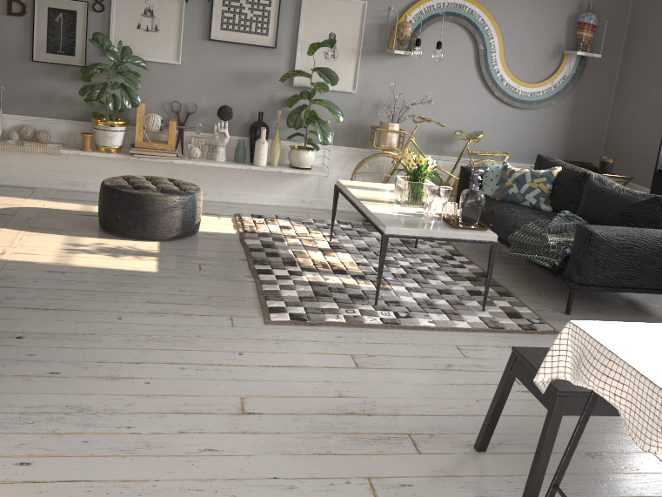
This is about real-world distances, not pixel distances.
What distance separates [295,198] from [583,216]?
263 centimetres

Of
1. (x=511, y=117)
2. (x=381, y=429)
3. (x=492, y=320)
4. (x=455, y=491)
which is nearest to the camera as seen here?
(x=455, y=491)

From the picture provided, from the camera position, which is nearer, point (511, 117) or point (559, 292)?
point (559, 292)

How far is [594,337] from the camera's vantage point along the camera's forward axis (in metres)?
2.18

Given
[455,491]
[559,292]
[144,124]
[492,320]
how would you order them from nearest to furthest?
[455,491]
[492,320]
[559,292]
[144,124]

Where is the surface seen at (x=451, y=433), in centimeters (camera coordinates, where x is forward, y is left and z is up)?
(320, -50, -77)

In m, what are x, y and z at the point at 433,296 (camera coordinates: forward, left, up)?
(4.93, -0.66, -0.31)

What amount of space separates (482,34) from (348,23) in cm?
126

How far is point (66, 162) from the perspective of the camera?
664cm

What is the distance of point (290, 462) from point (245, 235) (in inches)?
124

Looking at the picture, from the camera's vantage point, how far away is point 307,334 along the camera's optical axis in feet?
13.4

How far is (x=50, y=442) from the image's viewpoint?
9.18 ft

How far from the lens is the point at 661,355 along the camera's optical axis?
2.10 m

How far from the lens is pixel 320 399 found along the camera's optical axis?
3.36 metres

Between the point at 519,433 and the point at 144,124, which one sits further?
the point at 144,124

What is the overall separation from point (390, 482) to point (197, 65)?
15.5 feet

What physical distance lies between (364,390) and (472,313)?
1376 millimetres

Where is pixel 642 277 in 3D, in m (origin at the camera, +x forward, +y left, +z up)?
(4.87, -2.00, -0.18)

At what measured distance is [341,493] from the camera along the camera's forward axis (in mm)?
2694

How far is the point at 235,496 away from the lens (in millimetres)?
2602

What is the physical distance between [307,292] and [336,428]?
1.63m

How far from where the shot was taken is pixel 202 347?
377 cm

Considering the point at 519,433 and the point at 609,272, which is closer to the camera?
the point at 519,433
